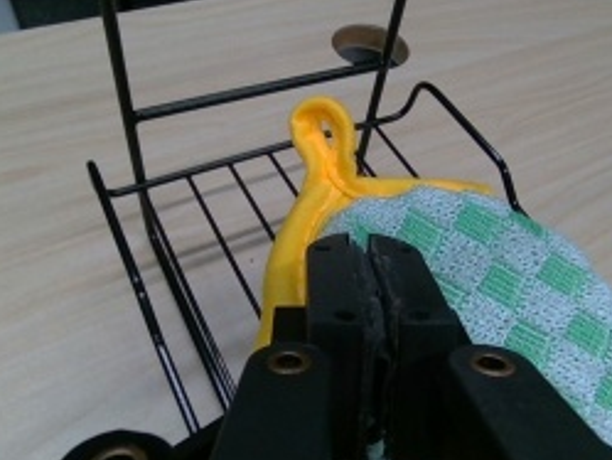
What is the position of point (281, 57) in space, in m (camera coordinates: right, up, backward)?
(-0.015, 0.104, -0.328)

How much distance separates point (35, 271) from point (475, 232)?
17.4 cm

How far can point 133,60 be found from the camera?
0.31 m

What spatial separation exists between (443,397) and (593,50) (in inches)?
15.25

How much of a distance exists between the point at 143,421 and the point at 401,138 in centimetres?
19.3

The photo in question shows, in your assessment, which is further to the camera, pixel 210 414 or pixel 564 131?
pixel 564 131

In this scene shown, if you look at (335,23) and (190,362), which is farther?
(335,23)

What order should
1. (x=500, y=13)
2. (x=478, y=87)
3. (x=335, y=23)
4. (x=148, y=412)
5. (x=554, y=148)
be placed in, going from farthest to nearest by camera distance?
1. (x=500, y=13)
2. (x=335, y=23)
3. (x=478, y=87)
4. (x=554, y=148)
5. (x=148, y=412)

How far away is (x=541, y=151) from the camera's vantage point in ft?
0.98

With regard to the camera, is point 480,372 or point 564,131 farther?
point 564,131

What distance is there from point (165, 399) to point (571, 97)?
0.30m

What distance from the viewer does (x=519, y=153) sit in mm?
296

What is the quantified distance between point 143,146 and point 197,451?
0.22 meters

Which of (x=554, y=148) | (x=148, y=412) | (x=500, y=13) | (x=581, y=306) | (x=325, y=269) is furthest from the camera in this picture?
(x=500, y=13)

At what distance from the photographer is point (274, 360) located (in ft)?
0.24

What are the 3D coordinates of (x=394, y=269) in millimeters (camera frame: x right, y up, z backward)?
(16, -7, -96)

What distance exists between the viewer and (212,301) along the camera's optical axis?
0.21 meters

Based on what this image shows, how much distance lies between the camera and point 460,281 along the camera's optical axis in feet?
0.41

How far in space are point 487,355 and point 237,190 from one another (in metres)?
0.19

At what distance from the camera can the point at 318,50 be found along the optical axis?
0.34 metres

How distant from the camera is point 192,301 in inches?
8.40

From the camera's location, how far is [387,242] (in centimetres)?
11.6

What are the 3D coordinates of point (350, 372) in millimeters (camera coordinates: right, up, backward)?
(7, -22, -81)
